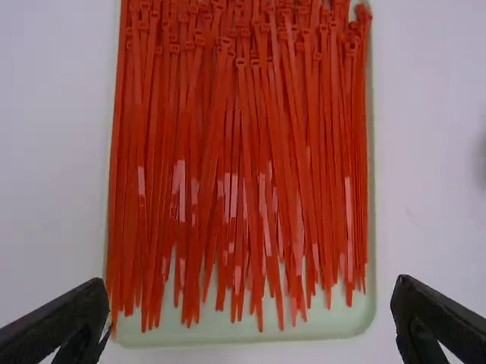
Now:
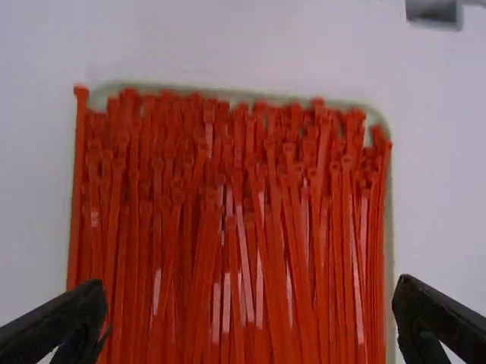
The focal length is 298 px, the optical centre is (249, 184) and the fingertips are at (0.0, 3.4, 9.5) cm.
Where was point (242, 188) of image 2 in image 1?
[250, 42]
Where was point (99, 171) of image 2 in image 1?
[139, 17]
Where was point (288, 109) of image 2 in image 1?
out of view
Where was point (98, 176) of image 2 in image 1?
[139, 20]
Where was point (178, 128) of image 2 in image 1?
out of view
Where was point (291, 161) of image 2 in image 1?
[288, 22]
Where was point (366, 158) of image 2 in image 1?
[351, 30]
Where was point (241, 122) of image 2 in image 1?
out of view
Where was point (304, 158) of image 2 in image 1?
[298, 21]
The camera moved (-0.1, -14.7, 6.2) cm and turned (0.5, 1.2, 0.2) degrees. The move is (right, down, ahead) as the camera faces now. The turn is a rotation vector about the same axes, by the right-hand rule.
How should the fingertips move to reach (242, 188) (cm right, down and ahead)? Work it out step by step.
In image 1: (250, 42)
Lens distortion: small
With the camera's turn undone = (250, 42) rotated by (-0.5, -1.2, -0.2) degrees = (243, 45)
Disparity in y = 45 − 188 = -143 px
Pixels from centre = 45 − 184 = -139 px
Depth = (focal length × move down − pixels from centre × move ahead) ÷ disparity = (298 × (-14.7) − (-139) × 6.2) ÷ (-143) = (-4380.6 − (-861.8)) ÷ (-143) = -3518.8 ÷ (-143) = 24.6 cm
Right of the camera = (x − centre x) × depth ÷ focal length = (242 − 249) × 24.6 ÷ 298 = -0.6 cm
Down from the camera = (y − centre y) × depth ÷ focal length = (188 − 184) × 24.6 ÷ 298 = 0.3 cm
Offset = (right, down, depth) − fingertips = (-0.6, 0.3, 24.6) − (0.0, 3.4, 9.5) = (-0.6, -3.1, 15.1) cm
Between the fingers? no
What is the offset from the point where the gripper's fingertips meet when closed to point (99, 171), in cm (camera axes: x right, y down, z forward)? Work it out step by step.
In image 1: (139, 17)
Lens distortion: small
With the camera's turn undone = (139, 17) rotated by (-0.5, -1.2, -0.2) degrees = (132, 19)
Disparity in y = 19 − 171 = -152 px
Pixels from centre = 19 − 184 = -165 px
Depth = (focal length × move down − pixels from centre × move ahead) ÷ disparity = (298 × (-14.7) − (-165) × 6.2) ÷ (-152) = (-4380.6 − (-1023)) ÷ (-152) = -3357.6 ÷ (-152) = 22.1 cm
Right of the camera ≈ -11.3 cm
Down from the camera ≈ -1.0 cm
Offset = (right, down, depth) − fingertips = (-11.3, -1.0, 22.1) − (0.0, 3.4, 9.5) = (-11.3, -4.4, 12.6) cm
Between the fingers? no
